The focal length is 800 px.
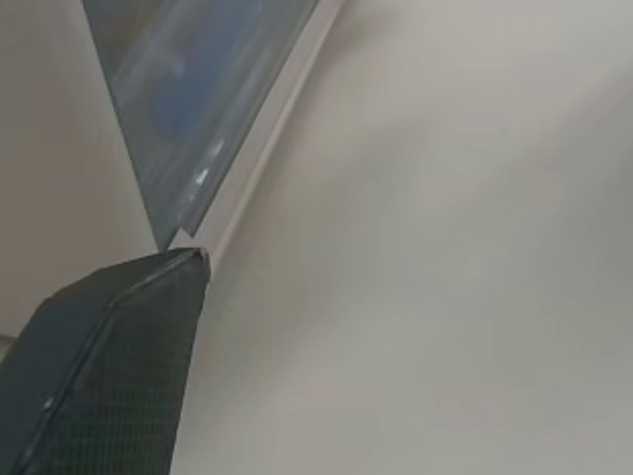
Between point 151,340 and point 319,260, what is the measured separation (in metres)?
0.23

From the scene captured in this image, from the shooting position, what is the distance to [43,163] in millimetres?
194

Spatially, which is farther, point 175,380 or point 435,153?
point 435,153

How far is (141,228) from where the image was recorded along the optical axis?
0.704ft

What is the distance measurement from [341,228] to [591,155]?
0.402 ft

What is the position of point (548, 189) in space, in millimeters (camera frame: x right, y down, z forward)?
(101, -21, 340)

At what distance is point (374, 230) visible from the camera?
328mm

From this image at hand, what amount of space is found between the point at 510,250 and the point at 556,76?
0.13 meters

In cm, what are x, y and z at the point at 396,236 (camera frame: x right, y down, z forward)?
(3.3, 0.0, 32.6)

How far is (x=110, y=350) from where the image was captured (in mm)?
74

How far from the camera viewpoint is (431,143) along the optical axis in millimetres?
366

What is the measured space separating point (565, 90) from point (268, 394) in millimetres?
222

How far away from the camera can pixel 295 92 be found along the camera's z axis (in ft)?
1.11

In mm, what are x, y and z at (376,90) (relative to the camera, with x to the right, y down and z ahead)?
(30, -73, 395)

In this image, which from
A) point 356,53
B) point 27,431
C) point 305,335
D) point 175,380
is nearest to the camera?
point 27,431

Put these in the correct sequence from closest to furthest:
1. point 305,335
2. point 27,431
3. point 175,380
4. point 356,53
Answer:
point 27,431 < point 175,380 < point 305,335 < point 356,53

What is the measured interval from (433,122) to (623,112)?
94 mm

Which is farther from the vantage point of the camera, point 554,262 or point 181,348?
point 554,262

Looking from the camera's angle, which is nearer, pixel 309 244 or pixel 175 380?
pixel 175 380

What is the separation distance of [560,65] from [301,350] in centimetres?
21.9

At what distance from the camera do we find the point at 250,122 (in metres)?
0.29

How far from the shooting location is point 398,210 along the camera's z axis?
0.34m

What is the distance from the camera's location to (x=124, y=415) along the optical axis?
0.08 meters
